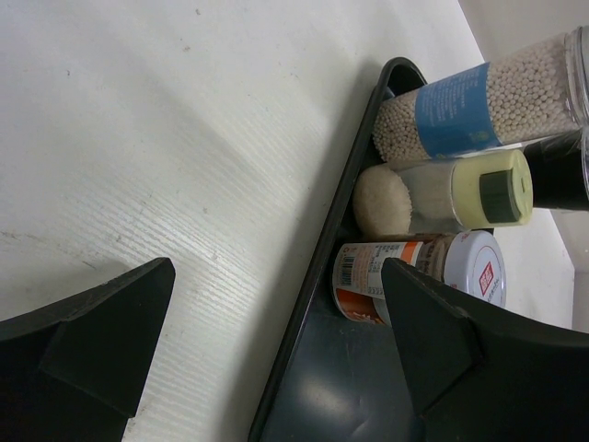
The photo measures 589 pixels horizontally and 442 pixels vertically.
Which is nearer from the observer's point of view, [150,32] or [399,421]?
[150,32]

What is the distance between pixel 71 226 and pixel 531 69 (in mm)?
261

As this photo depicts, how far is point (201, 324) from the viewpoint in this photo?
18.6 cm

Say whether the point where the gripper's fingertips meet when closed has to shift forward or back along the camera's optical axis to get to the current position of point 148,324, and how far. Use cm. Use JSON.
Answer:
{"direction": "back", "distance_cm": 2.2}

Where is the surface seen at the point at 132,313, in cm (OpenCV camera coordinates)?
(-5.0, 2.8, 11.6)

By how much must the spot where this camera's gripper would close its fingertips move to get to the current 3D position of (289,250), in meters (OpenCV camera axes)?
(0.006, -0.001, 0.081)

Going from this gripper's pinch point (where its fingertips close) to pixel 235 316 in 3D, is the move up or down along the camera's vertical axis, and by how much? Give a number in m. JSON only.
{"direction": "down", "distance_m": 0.034}

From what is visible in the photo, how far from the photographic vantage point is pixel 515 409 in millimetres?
62

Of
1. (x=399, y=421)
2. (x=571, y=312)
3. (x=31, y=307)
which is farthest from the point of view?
(x=571, y=312)

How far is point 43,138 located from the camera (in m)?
0.145

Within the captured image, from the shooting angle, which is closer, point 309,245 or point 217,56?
point 217,56

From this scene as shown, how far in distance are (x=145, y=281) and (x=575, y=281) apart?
3.312 ft

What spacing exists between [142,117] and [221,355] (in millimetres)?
129

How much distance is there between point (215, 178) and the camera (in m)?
0.197

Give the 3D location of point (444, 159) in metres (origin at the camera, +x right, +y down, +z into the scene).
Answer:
(0.110, -0.047, 0.250)

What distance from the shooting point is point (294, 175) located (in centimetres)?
23.7

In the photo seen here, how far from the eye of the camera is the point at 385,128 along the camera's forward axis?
284mm

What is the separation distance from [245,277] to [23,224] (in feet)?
0.356

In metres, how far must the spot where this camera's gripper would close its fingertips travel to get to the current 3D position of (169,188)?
0.071

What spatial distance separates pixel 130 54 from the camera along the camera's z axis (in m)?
0.170

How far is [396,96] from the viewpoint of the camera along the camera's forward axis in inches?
12.45

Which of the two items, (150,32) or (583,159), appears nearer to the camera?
(150,32)

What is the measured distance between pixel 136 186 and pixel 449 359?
14.7 centimetres

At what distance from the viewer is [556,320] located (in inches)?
26.14

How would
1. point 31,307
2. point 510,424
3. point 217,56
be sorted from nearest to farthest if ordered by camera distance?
point 510,424 < point 31,307 < point 217,56

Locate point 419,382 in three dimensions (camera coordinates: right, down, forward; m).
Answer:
(0.039, 0.047, 0.106)

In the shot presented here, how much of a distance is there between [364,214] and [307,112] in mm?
83
